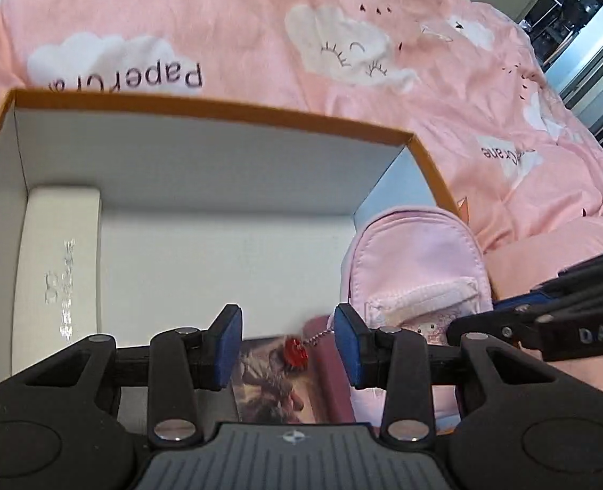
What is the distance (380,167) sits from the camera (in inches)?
11.80

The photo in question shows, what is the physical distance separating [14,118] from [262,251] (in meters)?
0.201

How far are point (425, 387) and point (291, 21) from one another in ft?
1.399

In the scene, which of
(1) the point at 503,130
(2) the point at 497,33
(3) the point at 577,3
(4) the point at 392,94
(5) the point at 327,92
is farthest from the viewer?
(3) the point at 577,3

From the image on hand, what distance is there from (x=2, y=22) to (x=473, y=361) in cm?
41.6

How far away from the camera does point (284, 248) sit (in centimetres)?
31.2

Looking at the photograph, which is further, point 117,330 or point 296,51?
point 296,51

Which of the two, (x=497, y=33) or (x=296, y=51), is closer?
(x=296, y=51)

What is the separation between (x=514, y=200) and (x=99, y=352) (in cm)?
45.4

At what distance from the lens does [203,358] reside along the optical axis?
3.86 inches

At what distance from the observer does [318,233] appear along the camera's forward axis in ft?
1.091

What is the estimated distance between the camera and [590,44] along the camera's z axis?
6.579ft

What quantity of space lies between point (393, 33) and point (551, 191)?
0.310m

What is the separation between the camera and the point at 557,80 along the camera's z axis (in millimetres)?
2329

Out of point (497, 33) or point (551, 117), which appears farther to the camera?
point (497, 33)

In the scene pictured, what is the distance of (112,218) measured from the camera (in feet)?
0.846

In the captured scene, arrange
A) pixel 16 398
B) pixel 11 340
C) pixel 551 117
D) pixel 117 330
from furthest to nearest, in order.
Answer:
pixel 551 117 > pixel 117 330 > pixel 11 340 > pixel 16 398

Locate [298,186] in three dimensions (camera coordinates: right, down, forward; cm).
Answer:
(-0.2, -4.4, 29.4)

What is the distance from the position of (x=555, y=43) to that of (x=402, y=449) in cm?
393.3

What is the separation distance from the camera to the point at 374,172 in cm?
30.3

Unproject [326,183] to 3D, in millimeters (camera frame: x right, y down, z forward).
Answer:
(19, -47, 299)

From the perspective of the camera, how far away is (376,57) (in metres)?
0.471

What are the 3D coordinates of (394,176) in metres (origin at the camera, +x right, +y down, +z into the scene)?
(0.073, -0.053, 0.301)
